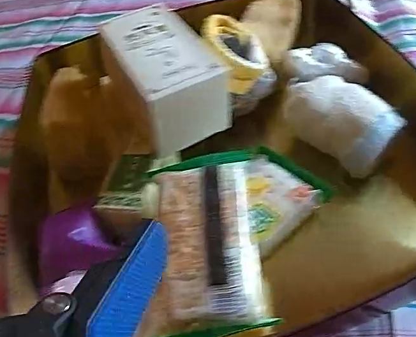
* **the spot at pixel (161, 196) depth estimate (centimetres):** 21.0
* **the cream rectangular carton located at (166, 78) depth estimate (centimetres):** 21.5
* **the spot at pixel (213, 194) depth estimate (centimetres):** 20.4
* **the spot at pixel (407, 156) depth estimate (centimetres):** 25.4
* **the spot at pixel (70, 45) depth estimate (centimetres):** 32.3
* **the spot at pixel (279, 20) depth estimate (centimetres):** 30.0
